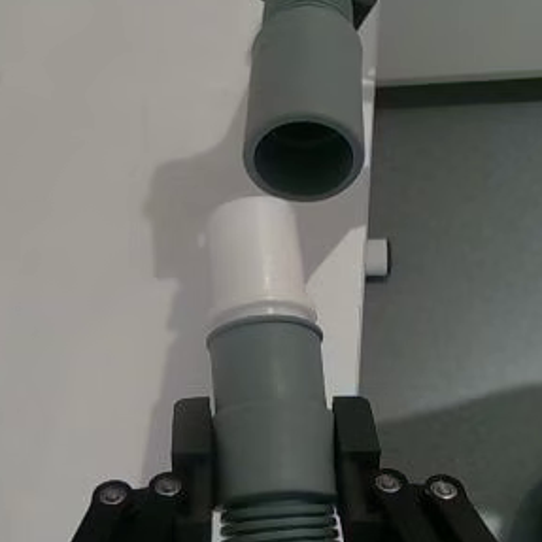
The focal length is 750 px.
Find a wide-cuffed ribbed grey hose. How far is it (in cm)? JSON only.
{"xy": [304, 138], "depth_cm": 22.4}
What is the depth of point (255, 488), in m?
0.158
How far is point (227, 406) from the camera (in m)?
0.168
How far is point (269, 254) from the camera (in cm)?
18.1
